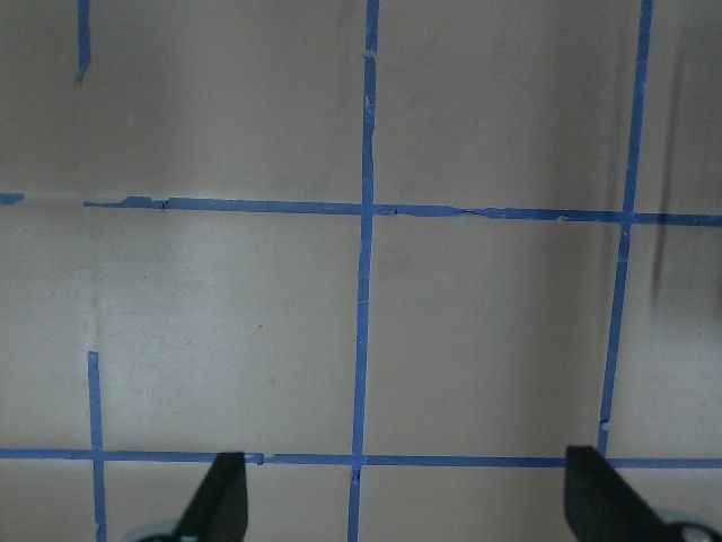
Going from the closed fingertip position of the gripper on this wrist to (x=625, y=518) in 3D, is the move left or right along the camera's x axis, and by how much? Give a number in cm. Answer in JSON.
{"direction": "right", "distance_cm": 4.4}

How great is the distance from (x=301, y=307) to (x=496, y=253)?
18.5 cm

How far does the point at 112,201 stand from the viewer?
0.463 m

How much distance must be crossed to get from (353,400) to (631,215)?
1.009 ft

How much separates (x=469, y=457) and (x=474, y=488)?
0.032 metres

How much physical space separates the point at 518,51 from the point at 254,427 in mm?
416

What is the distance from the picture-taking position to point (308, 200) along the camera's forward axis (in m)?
0.468

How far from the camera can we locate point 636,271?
48.6cm

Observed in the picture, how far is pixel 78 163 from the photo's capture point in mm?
457

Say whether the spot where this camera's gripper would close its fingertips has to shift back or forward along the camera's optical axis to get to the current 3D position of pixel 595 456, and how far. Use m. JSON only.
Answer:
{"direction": "back", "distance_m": 0.023}

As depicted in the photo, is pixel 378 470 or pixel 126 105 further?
pixel 378 470

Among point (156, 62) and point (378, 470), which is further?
point (378, 470)

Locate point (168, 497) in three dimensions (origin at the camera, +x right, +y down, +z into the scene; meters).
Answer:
(-0.188, 0.219, 0.506)

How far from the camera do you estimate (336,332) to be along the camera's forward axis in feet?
1.596

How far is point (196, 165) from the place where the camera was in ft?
1.510

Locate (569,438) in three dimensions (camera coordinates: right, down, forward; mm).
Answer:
(200, 163, 509)

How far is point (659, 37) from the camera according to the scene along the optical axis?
1.495ft

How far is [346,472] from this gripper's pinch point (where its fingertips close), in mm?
374

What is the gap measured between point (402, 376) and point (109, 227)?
0.975 ft

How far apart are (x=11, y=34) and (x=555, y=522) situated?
670mm

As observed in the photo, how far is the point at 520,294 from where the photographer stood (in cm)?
48.6

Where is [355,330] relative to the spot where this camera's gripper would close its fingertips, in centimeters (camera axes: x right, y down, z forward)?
(-1.9, -0.3, 32.7)

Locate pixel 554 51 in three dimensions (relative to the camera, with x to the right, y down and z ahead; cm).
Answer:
(16.6, -19.1, 45.5)

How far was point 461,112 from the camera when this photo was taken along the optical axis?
460mm

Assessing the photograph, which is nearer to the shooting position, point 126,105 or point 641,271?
point 126,105
